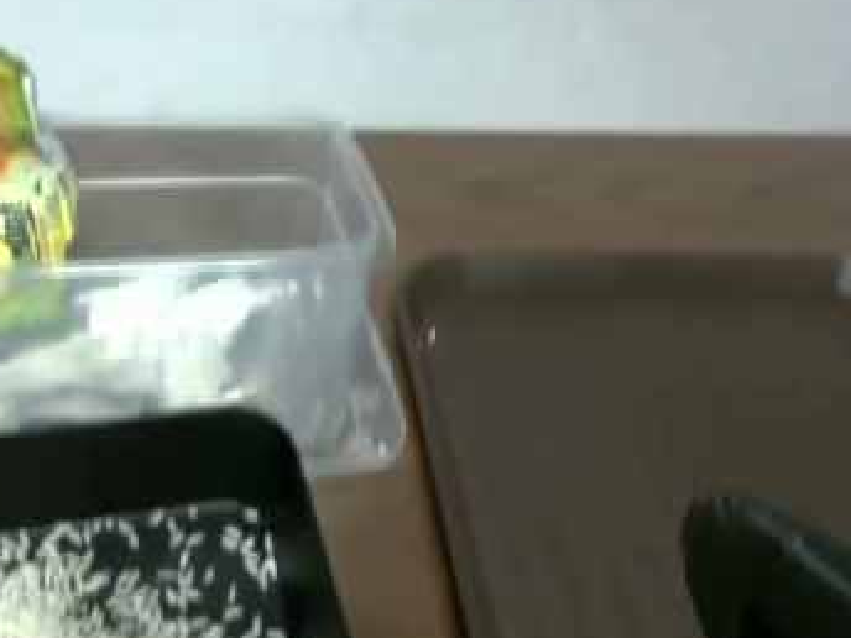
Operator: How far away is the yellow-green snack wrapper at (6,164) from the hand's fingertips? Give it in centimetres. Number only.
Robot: 30.7
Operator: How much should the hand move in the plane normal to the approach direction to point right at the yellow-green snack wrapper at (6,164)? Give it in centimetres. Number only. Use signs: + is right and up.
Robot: [-14.2, -5.1]
